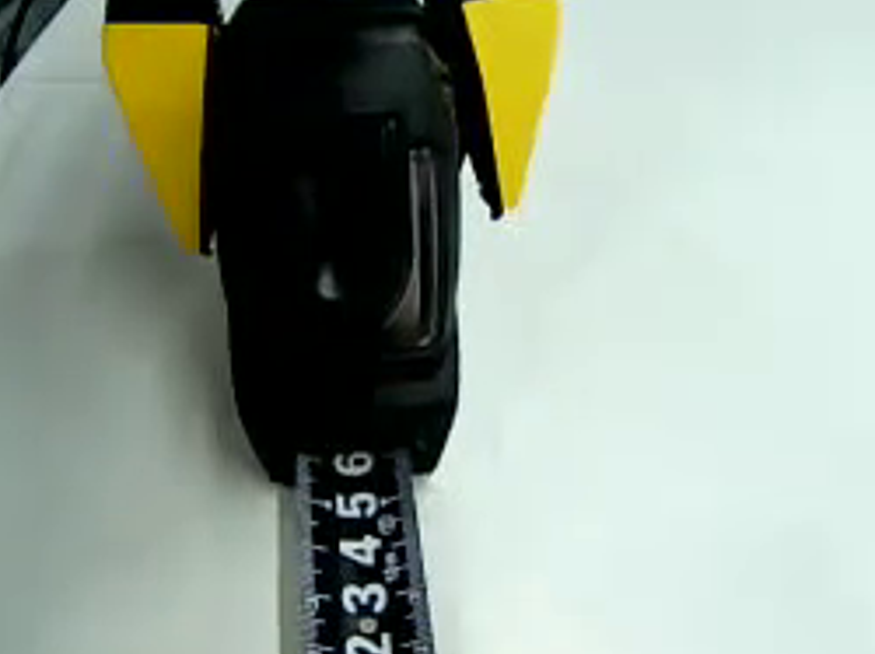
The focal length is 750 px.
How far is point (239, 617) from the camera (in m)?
0.137
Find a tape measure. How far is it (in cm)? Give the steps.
Position in the image: (369, 631)
Edges: (303, 616), (429, 610)
Size in the image = √((429 − 303)² + (616 − 610)²) = 126 px
Physical size ≈ 2.3 cm
Depth = focal length × physical size / size in the image = 750 × 2.3 / 126 = 13.7 cm
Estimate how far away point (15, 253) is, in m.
0.215
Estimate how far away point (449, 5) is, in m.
0.132
